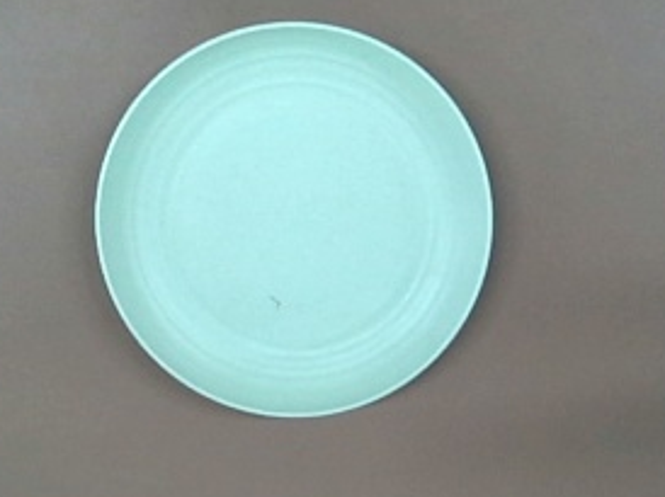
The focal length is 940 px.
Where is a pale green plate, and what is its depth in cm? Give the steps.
Pixel: (294, 190)
Endpoints: (95, 219), (491, 219)
Size in the image = 491 - 95 = 396 px
True size: about 22.6 cm
Depth = focal length * true size / size in the image = 940 * 22.6 / 396 = 53.6 cm
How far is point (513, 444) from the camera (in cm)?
57.4
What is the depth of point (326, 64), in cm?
53.4
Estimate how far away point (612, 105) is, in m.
0.542
